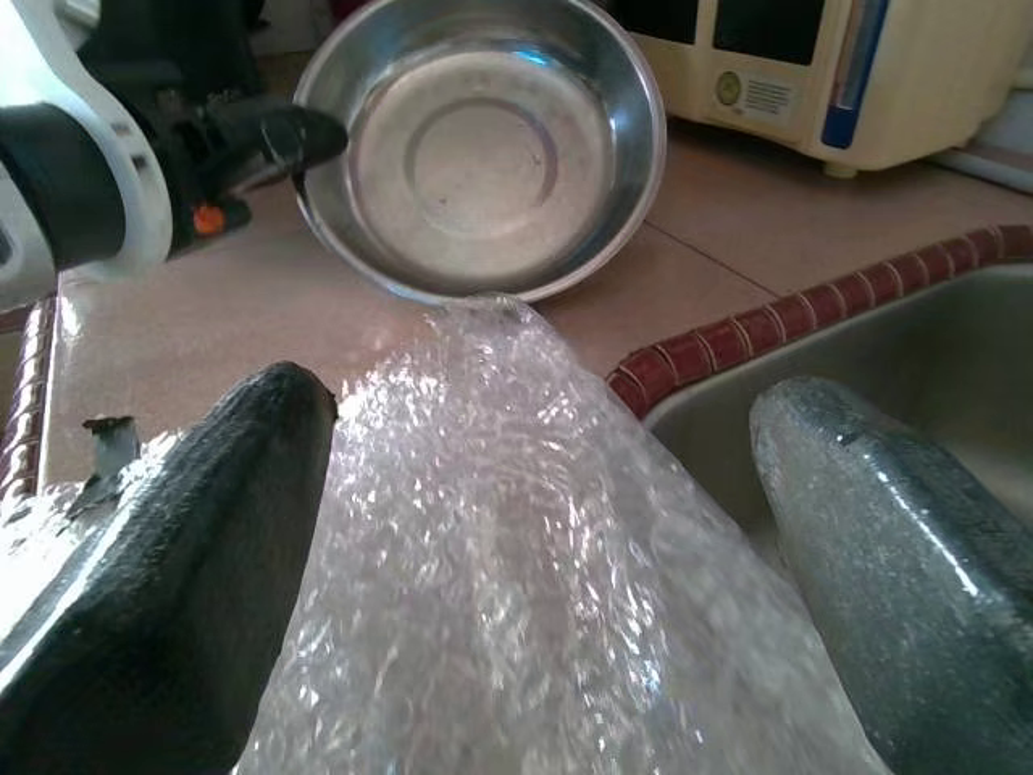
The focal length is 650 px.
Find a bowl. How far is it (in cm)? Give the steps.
Location: (501, 168)
Endpoints: (347, 150), (664, 150)
Apparent span = 664 - 347 = 317 px
True span ~ 14.1 cm
Depth = focal length * true span / apparent span = 650 * 14.1 / 317 = 28.9 cm
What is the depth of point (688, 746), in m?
0.108
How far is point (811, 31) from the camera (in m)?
0.332
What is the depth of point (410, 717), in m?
0.120
